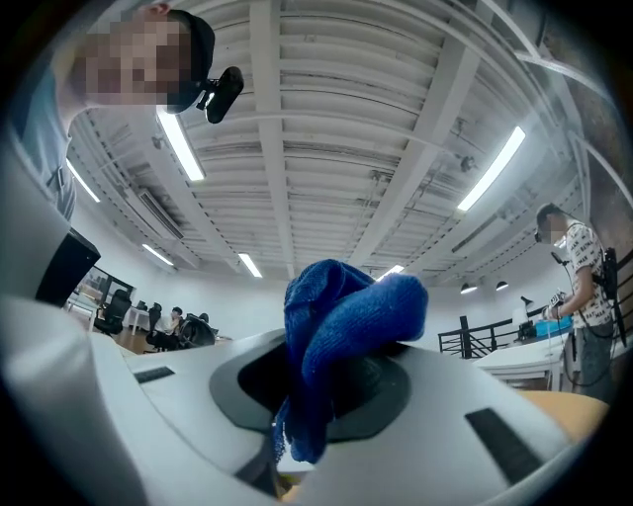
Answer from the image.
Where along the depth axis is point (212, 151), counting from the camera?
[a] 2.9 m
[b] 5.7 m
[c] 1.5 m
[c] 1.5 m
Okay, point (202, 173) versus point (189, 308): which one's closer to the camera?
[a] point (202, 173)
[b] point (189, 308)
[a] point (202, 173)
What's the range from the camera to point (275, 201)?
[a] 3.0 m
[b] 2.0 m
[b] 2.0 m
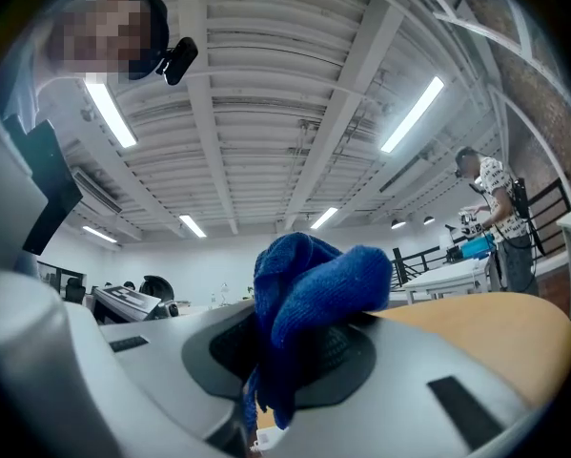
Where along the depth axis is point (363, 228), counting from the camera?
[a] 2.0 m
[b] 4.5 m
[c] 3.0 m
[b] 4.5 m
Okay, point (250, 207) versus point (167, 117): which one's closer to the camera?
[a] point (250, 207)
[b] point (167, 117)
[b] point (167, 117)
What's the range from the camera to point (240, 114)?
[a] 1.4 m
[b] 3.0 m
[a] 1.4 m
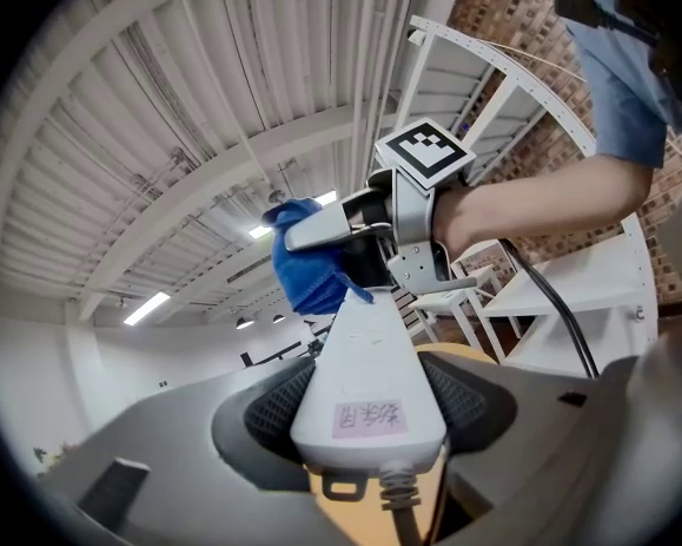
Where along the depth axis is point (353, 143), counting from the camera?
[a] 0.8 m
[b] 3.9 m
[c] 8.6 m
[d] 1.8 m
[d] 1.8 m
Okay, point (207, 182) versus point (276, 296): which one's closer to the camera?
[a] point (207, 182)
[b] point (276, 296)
[a] point (207, 182)
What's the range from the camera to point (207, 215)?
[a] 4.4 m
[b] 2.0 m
[b] 2.0 m
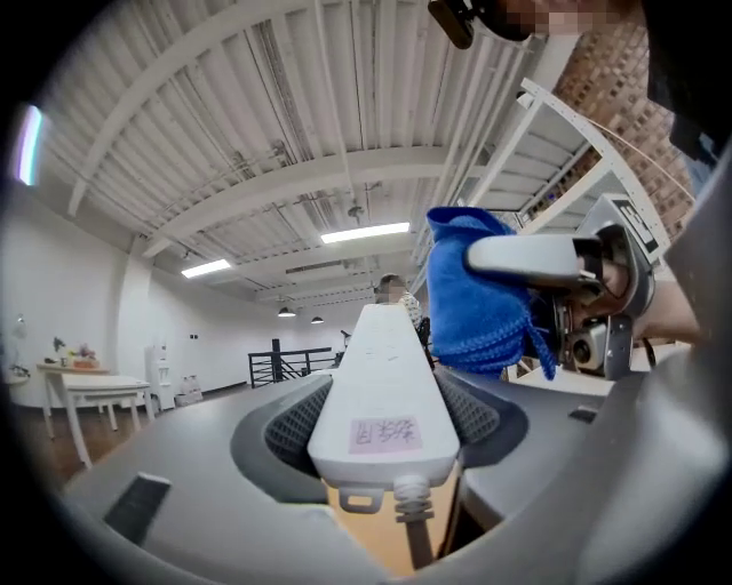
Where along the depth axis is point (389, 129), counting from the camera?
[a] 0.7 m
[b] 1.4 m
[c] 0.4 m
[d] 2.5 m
[b] 1.4 m
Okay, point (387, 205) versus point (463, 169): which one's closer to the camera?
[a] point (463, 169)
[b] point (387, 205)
[a] point (463, 169)
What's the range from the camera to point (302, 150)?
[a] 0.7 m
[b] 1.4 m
[b] 1.4 m
